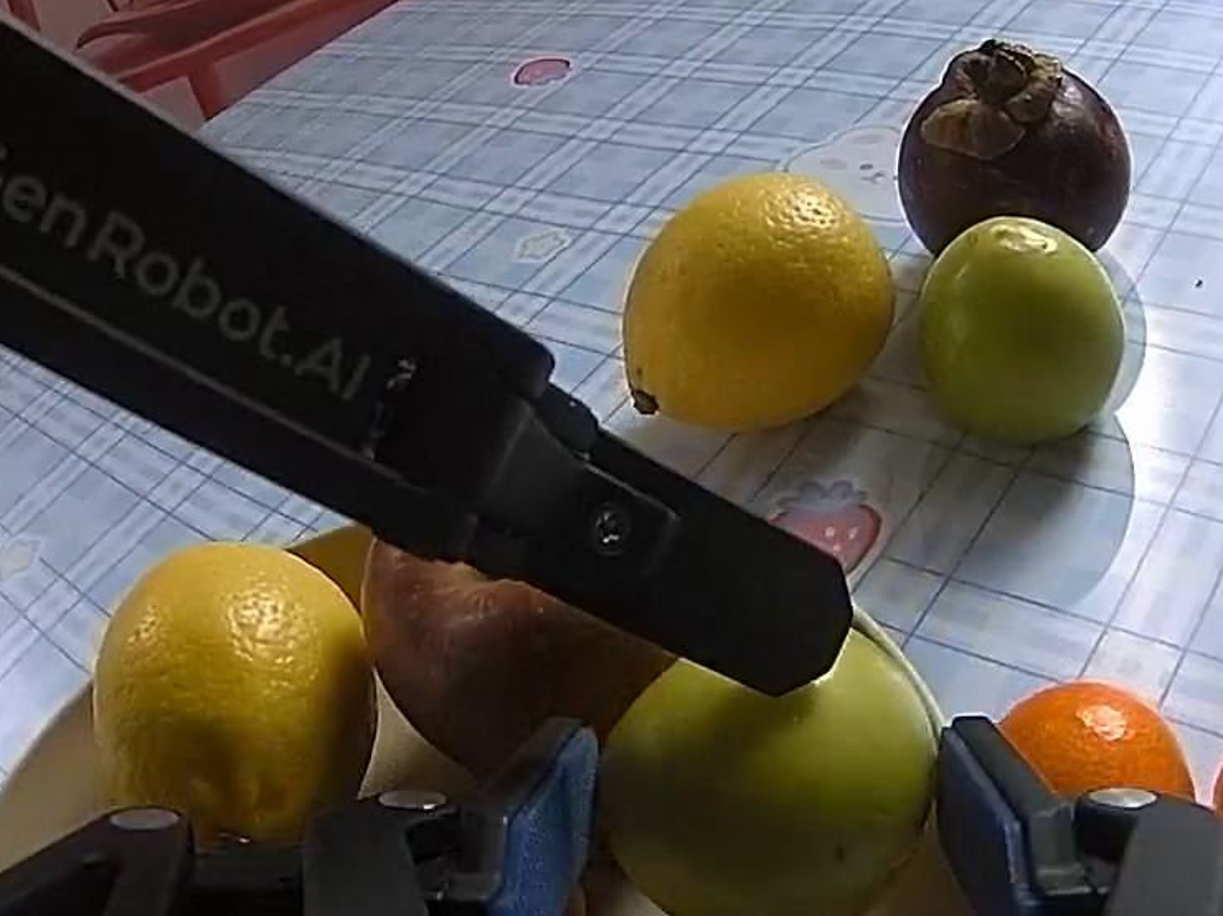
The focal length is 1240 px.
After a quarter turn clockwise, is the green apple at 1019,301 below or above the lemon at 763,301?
below

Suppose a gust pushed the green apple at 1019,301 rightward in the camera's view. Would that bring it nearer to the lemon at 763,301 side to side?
no

